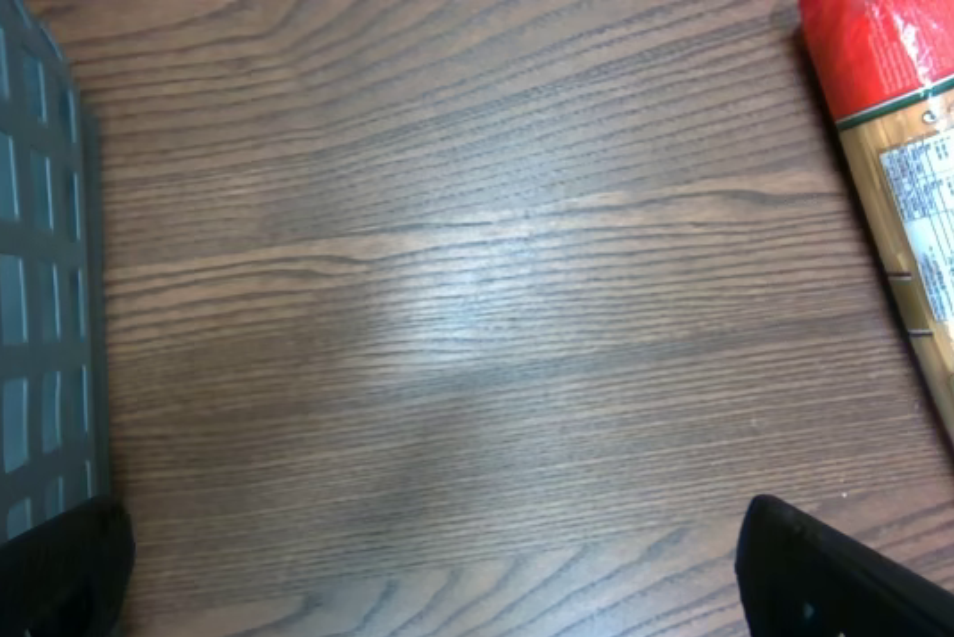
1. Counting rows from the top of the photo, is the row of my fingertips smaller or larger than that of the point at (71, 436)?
Larger
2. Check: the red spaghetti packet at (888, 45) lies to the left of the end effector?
Nope
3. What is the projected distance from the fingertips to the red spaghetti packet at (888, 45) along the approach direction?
20.1 centimetres
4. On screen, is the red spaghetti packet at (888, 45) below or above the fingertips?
Above
